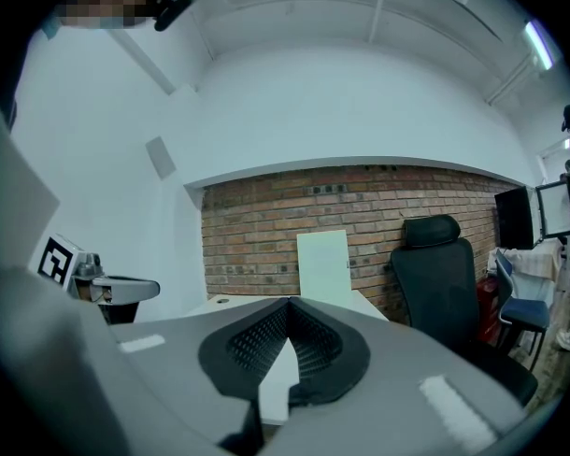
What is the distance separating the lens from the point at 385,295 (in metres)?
0.632

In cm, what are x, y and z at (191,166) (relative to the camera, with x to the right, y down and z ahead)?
(-55.1, -35.6, 70.8)

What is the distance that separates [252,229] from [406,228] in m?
0.811

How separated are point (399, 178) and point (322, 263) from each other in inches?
27.44

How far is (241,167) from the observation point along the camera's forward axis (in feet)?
2.173

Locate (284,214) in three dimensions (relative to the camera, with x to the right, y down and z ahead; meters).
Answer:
(-0.003, -0.074, 0.762)

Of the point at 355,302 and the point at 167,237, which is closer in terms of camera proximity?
the point at 355,302

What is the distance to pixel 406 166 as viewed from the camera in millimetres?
681

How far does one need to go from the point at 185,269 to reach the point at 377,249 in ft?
3.436

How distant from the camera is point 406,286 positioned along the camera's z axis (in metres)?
0.494

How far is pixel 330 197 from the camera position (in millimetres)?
736

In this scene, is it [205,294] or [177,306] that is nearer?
[177,306]

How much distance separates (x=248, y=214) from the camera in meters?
0.793

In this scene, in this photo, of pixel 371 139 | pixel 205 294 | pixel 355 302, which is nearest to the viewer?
pixel 355 302

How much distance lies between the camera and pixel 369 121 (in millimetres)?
592

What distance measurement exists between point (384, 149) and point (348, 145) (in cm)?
19.9

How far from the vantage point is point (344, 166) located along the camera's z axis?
2.426 feet

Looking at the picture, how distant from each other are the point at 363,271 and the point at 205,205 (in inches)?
40.24

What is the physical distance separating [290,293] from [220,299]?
0.383 meters

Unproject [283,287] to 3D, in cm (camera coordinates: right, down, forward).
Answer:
(-0.9, 31.7, 72.0)

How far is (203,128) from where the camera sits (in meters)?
0.721

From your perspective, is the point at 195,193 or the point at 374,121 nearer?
the point at 374,121

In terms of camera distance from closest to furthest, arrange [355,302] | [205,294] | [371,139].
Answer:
[355,302] → [371,139] → [205,294]
